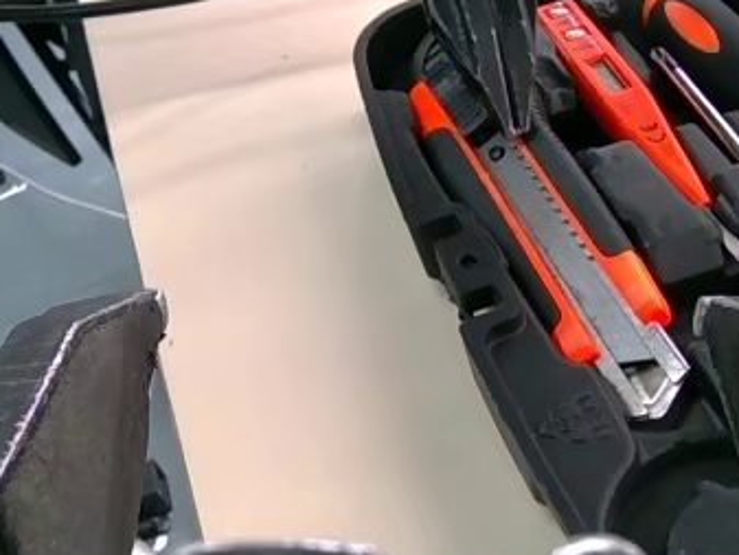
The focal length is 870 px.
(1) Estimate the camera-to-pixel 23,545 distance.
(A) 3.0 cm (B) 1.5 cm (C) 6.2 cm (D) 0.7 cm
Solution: C
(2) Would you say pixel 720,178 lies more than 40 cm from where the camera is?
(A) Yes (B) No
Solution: B
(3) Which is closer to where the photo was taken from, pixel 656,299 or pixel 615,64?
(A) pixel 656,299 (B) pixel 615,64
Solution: A
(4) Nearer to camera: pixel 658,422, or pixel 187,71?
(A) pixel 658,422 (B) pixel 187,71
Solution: A
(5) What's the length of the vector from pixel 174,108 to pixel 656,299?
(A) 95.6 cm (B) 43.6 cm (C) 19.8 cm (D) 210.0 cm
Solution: C
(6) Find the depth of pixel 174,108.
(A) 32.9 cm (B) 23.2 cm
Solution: A
